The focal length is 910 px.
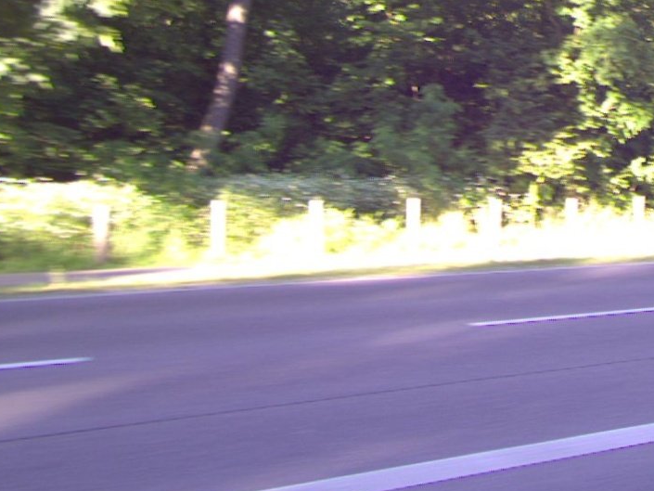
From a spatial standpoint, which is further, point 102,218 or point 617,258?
point 102,218

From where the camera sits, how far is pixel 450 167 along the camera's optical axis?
18.4 meters

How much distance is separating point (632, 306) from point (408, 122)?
12.9 meters

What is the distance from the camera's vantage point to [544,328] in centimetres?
740

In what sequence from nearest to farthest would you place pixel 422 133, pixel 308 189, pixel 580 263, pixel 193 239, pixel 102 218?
1. pixel 580 263
2. pixel 102 218
3. pixel 193 239
4. pixel 308 189
5. pixel 422 133

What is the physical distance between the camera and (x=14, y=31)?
12715mm

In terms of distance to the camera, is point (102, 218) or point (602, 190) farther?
point (602, 190)

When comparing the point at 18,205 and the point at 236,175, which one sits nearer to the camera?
the point at 18,205

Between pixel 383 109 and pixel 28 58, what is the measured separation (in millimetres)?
8812

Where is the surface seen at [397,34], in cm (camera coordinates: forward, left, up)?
(2010, -156, 447)

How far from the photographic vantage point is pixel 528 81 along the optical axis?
18.5m

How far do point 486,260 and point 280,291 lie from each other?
3.77 metres

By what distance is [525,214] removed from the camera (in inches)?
749

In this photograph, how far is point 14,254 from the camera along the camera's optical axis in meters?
14.4

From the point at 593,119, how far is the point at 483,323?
12352 millimetres

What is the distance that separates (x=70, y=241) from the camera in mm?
15339

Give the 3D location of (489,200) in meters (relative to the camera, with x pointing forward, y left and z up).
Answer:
(18.28, -3.28, 0.84)

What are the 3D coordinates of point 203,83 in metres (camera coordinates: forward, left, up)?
(23.85, 2.97, 3.90)

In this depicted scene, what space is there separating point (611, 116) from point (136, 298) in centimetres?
1291

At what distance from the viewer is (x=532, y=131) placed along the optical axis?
17.9m

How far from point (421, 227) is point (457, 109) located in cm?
651

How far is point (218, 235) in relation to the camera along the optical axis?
14.8 metres

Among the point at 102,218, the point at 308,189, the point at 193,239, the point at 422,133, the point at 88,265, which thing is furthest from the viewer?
the point at 422,133
